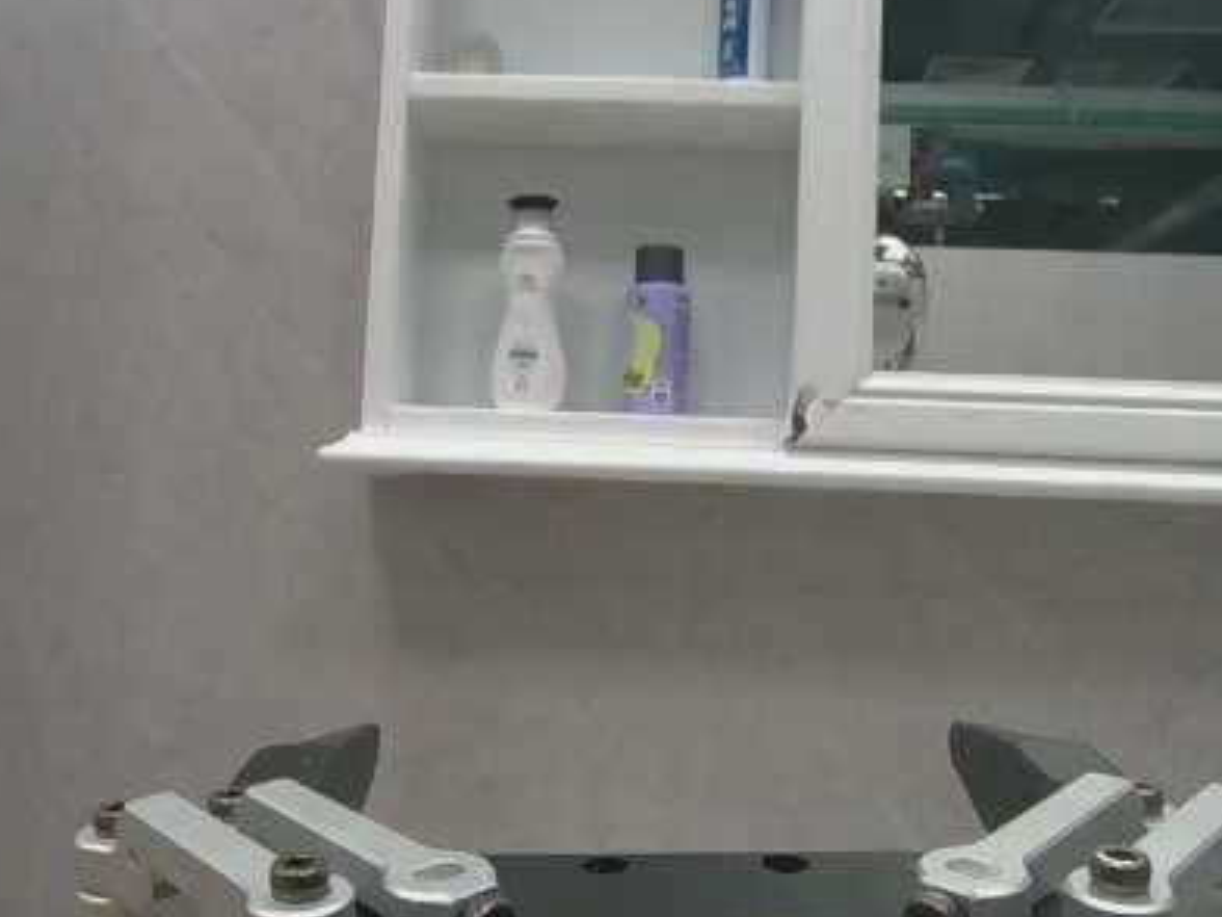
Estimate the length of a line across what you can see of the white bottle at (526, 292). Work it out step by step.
True size ~ 14.3 cm
Opposite edges: (526, 194), (526, 410)
Apparent size = 410 - 194 = 216 px
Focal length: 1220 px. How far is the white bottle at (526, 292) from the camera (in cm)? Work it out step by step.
Depth = focal length * true size / apparent size = 1220 * 14.3 / 216 = 80.8 cm
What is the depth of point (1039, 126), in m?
0.79
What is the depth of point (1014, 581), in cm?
83.1
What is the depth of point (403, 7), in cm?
79.1
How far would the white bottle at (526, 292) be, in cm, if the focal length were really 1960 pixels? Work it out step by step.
Depth = focal length * true size / apparent size = 1960 * 14.3 / 216 = 129.8 cm
